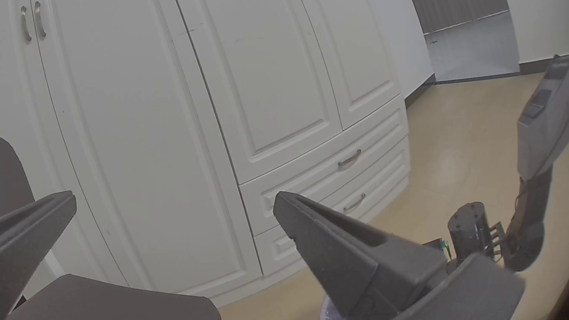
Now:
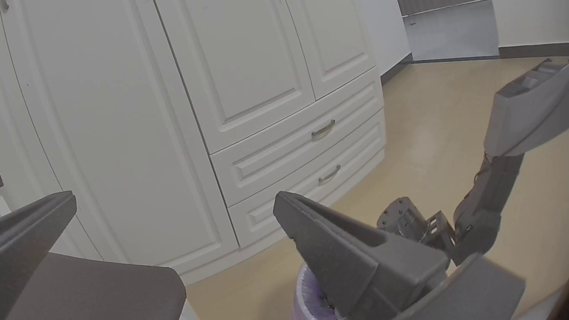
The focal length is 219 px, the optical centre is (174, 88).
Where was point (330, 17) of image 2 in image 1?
[357, 46]
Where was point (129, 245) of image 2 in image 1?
[155, 271]
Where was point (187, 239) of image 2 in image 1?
[212, 267]
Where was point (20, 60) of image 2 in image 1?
[56, 88]
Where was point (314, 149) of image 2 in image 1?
[340, 178]
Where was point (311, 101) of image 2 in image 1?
[338, 131]
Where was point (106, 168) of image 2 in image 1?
[138, 196]
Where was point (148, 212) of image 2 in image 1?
[176, 240]
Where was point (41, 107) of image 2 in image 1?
[76, 135]
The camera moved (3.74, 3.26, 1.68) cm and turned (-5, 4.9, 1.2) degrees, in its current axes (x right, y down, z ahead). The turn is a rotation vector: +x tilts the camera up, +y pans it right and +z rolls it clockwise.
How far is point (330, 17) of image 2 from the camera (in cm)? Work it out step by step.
Match in image 1: (357, 46)
Lens distortion: too large to triangulate
Depth by eye ~ 65.0 cm
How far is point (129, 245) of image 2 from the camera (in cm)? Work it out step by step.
Match in image 1: (155, 271)
Lens distortion: too large to triangulate
Depth by eye ~ 54.3 cm
